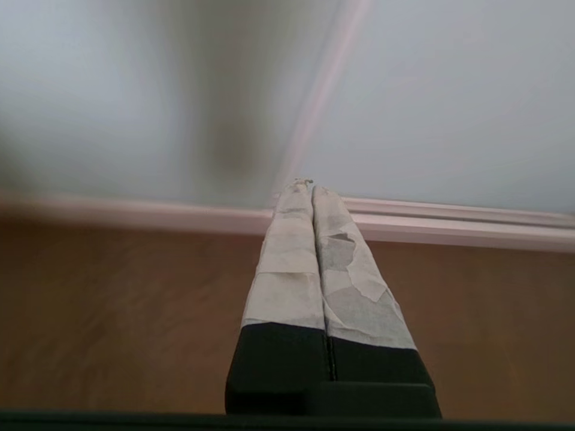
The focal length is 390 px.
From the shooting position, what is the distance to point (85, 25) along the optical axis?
0.353 m

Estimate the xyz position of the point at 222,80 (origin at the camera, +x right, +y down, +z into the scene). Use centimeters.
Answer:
(-7.2, -15.0, 42.7)

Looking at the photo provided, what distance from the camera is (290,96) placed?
0.448 meters

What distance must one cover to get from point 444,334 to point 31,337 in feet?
2.645

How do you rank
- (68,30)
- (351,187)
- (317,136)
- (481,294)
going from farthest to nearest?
1. (481,294)
2. (351,187)
3. (317,136)
4. (68,30)

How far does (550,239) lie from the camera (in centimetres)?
95.3

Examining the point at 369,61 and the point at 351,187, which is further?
the point at 351,187

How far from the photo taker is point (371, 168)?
607 millimetres

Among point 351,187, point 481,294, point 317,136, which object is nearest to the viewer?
point 317,136

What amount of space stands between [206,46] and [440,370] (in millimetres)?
761

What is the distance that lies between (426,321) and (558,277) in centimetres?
43.3

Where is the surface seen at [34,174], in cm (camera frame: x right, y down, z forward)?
(-38.3, -6.2, 56.7)

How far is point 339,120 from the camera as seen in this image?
19.57 inches

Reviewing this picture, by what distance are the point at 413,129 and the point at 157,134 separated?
0.342 meters

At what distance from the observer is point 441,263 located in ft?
2.981

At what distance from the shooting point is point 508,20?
38.8cm

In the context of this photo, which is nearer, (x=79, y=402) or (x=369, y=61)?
(x=369, y=61)

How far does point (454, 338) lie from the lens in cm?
84.7

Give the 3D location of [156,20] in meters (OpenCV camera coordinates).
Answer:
(-0.122, -0.182, 0.355)

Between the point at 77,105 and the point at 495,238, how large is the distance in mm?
876

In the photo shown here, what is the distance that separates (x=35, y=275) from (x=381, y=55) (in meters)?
0.682

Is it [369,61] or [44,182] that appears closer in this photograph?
[369,61]

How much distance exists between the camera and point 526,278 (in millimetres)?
973
